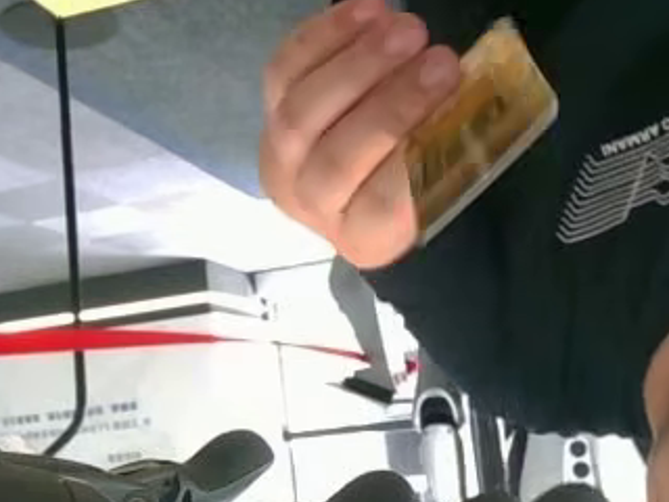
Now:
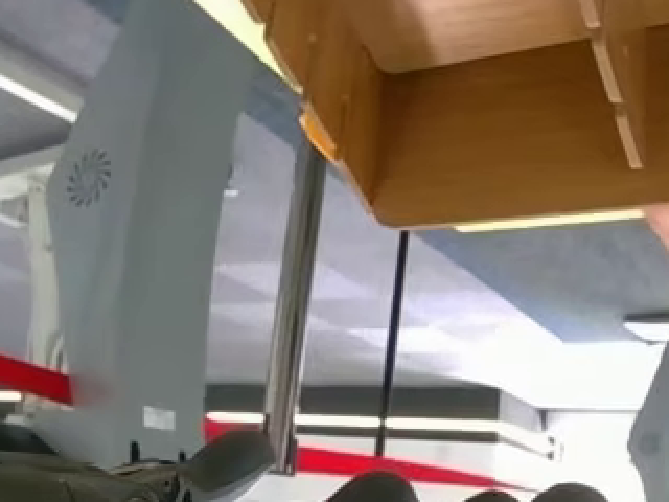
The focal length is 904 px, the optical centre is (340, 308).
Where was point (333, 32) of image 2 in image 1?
out of view
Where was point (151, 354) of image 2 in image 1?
out of view
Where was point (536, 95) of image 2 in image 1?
out of view
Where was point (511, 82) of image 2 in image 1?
out of view
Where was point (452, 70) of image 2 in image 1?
out of view
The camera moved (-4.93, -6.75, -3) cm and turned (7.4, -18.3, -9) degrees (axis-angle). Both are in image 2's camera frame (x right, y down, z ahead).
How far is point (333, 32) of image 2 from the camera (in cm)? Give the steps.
Match in image 1: out of view, so can't triangulate
Estimated depth ≈ 31.3 cm
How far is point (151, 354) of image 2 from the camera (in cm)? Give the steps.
Match in image 1: out of view, so can't triangulate
Estimated depth ≈ 134.3 cm
